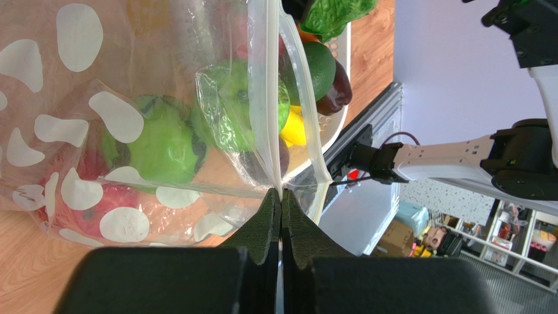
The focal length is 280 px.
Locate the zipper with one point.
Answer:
(264, 98)

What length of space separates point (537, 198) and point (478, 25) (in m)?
0.446

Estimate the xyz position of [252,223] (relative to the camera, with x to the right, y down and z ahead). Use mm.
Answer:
(-10, 22, 95)

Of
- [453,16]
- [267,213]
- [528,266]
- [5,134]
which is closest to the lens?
[267,213]

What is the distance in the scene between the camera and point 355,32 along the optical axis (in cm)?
57.4

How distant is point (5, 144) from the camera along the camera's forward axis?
0.738 feet

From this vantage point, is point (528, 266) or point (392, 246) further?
point (528, 266)

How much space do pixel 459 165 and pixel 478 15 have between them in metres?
0.392

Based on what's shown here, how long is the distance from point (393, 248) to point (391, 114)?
9.471ft

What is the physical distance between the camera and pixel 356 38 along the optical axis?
1.914 ft

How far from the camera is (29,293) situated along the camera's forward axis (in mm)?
272

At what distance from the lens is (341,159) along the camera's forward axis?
671 mm

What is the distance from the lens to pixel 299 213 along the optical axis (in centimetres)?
10.6

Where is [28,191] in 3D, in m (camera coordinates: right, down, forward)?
(-0.211, 0.026, 0.233)

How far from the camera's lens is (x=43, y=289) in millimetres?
279

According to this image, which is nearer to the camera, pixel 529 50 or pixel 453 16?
pixel 529 50

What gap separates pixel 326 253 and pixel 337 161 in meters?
0.638

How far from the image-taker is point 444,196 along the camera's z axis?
96.38 inches
